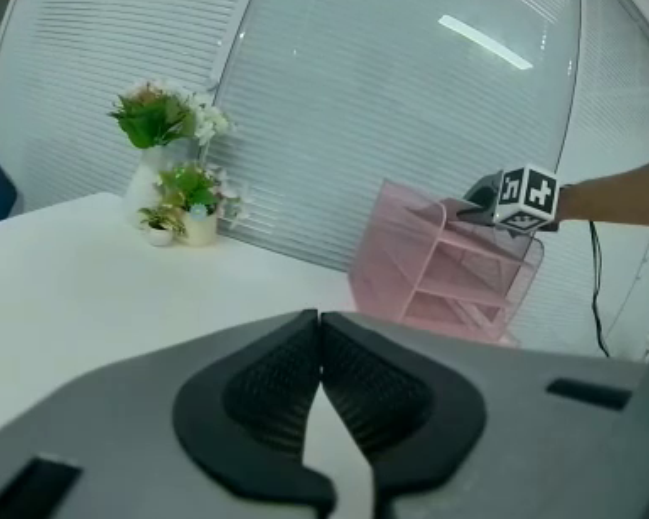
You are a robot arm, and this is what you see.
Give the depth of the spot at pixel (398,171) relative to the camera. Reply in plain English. 64.4 centimetres or so.
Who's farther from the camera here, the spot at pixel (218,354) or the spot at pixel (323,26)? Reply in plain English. The spot at pixel (323,26).
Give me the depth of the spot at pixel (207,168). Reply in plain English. Estimated at 54.4 centimetres.
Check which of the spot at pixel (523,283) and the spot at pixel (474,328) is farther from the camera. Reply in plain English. I think the spot at pixel (474,328).
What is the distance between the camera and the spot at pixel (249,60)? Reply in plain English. Around 49.7 centimetres.
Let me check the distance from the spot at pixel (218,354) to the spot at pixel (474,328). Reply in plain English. ~55.4 centimetres
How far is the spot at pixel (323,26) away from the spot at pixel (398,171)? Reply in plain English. ~44.4 centimetres
